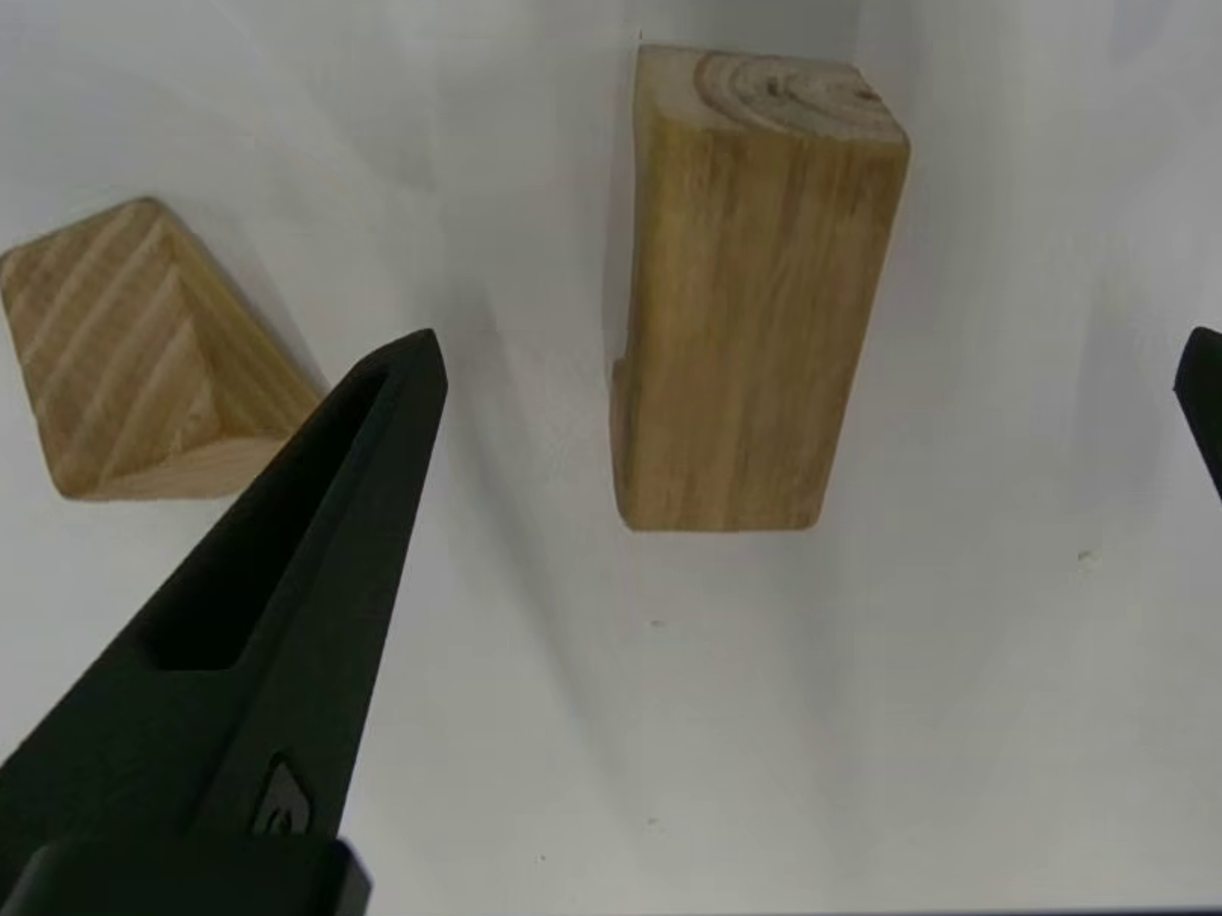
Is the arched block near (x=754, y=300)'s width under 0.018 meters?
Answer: No
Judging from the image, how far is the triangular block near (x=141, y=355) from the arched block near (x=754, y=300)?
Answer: 8.1 centimeters
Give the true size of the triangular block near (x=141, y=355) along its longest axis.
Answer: 4.4 centimeters
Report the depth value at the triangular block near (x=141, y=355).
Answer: 12.8 centimeters
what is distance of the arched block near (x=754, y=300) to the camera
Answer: 11.9 centimeters
